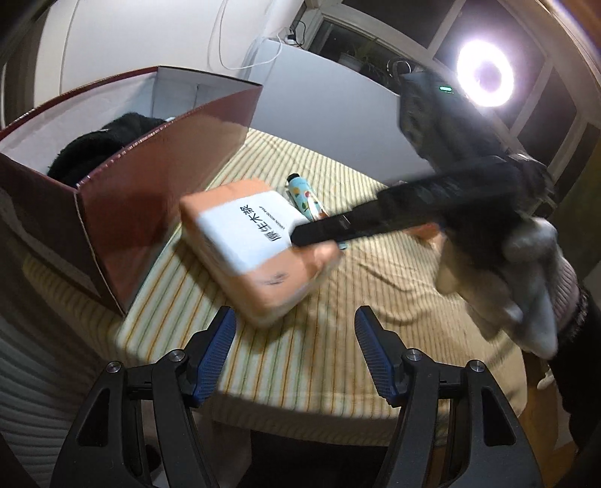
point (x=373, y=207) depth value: 11.1 cm
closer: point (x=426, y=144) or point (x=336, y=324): point (x=426, y=144)
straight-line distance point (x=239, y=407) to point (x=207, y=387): 7.5 cm
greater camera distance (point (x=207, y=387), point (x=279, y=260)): point (x=279, y=260)
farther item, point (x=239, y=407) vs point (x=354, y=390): point (x=354, y=390)
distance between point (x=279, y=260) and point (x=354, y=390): 11.3 cm
